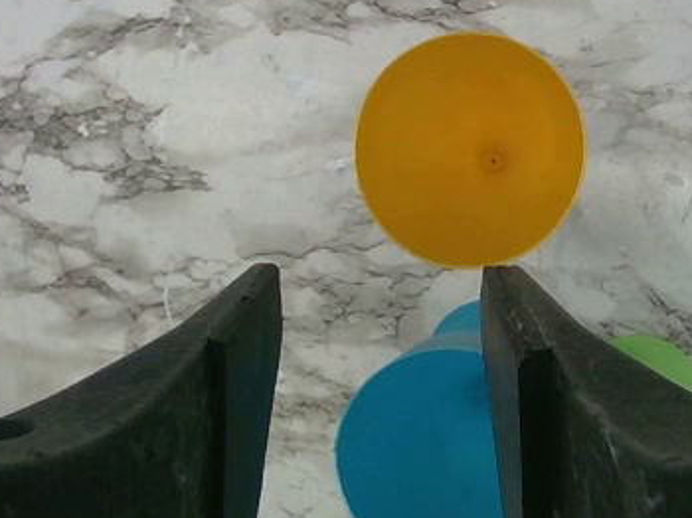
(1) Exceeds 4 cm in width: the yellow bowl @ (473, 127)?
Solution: Yes
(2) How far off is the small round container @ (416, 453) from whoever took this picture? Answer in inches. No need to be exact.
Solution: 11 in
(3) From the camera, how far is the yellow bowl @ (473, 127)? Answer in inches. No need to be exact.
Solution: 11 in
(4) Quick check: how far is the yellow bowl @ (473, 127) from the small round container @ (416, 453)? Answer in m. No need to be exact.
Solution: 0.12 m
